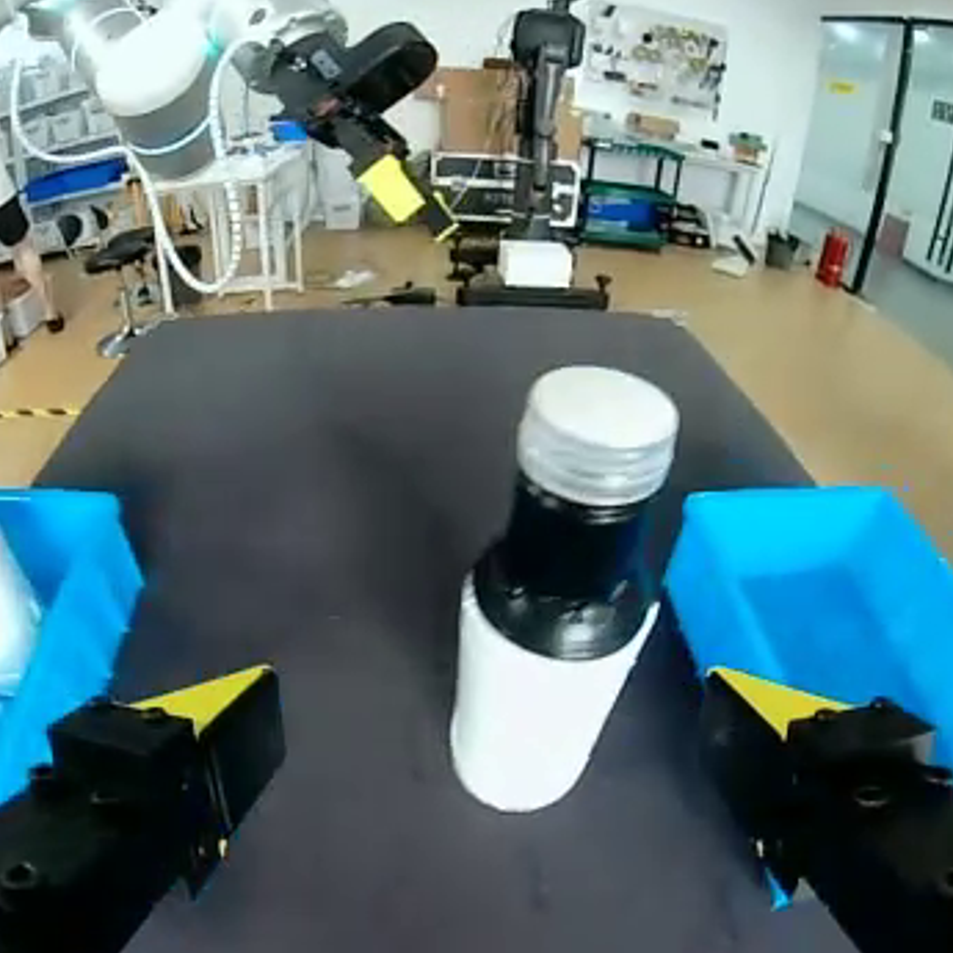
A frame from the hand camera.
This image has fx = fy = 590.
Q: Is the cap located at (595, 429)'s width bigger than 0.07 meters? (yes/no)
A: No.
